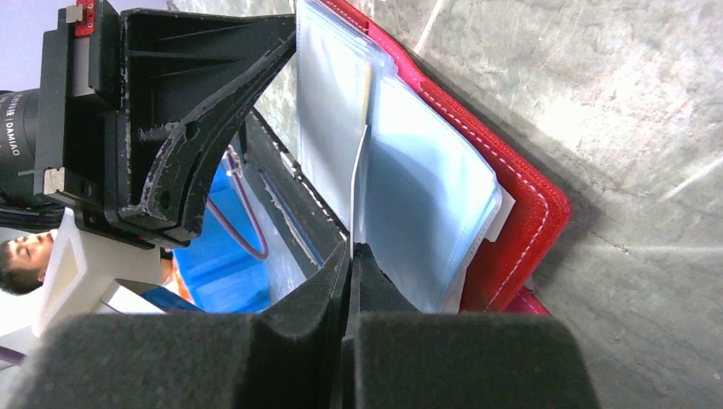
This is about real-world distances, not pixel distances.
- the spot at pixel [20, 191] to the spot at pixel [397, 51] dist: 16.5 cm.
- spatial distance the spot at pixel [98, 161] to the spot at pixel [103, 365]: 14.9 cm.
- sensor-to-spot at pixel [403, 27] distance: 12.6 cm.
